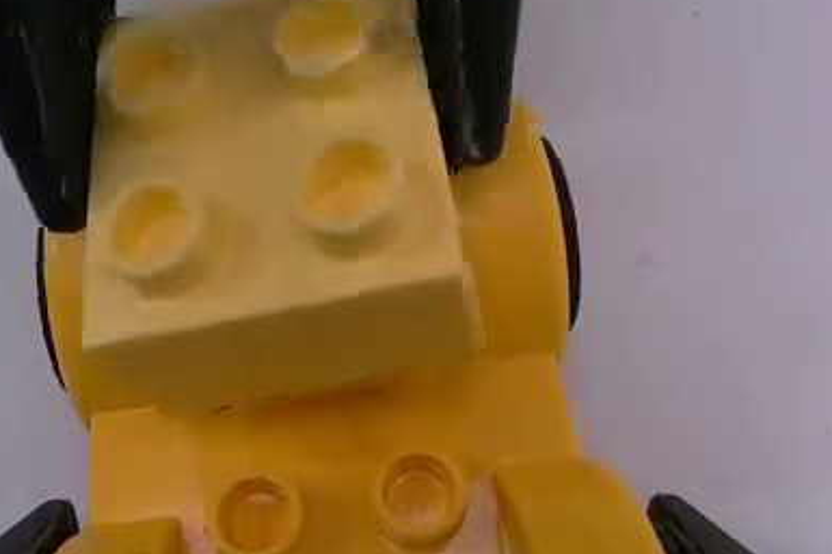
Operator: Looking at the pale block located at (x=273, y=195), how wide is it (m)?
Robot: 0.031m or so.
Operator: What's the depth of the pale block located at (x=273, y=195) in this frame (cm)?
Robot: I'd say 7.2cm.
